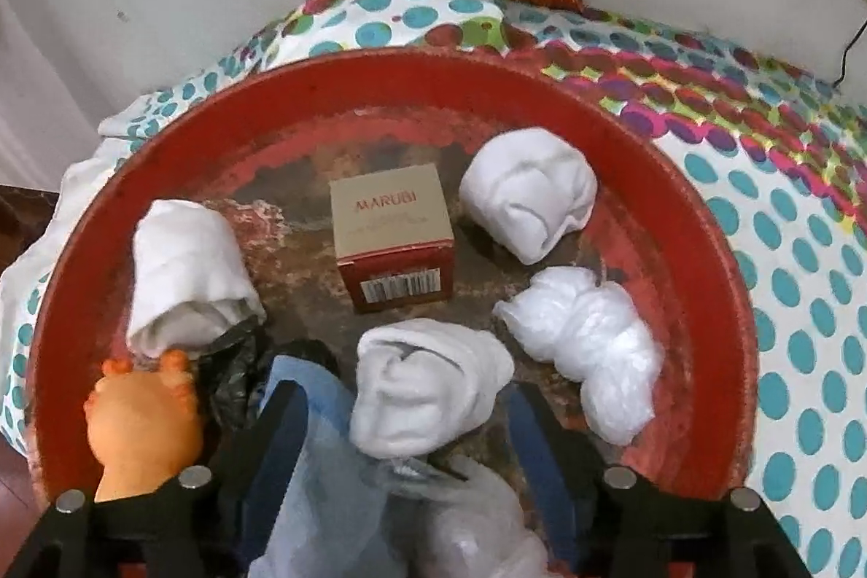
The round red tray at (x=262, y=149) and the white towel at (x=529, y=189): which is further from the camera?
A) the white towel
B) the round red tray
B) the round red tray

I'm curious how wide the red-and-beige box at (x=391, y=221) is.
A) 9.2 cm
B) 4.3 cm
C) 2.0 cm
B) 4.3 cm

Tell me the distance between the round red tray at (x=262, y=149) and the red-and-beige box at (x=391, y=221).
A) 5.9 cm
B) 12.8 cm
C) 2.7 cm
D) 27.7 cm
B) 12.8 cm

